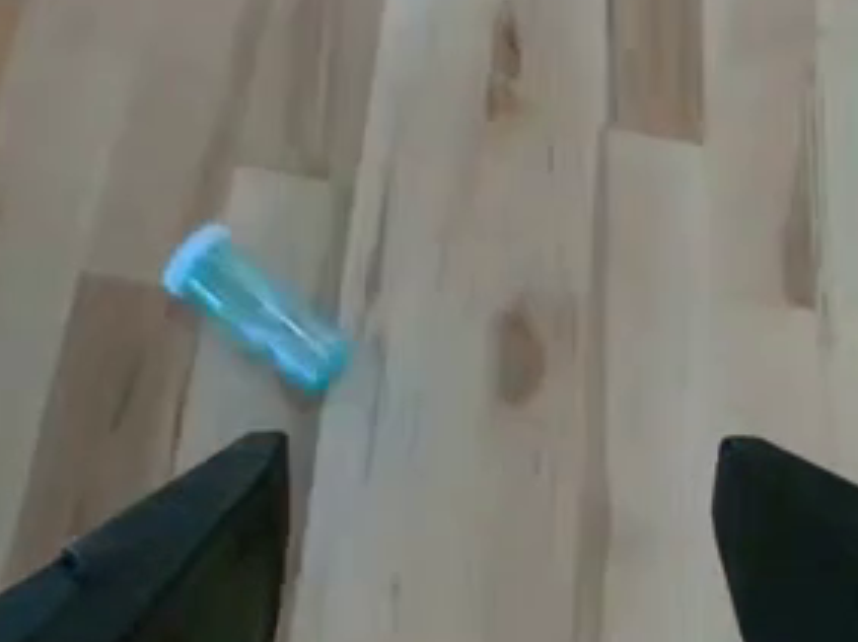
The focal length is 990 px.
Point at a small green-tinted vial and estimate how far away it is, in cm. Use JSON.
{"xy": [214, 275], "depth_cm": 32.1}
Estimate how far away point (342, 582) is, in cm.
31.3
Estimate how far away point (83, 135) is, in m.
0.353
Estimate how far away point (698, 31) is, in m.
0.409
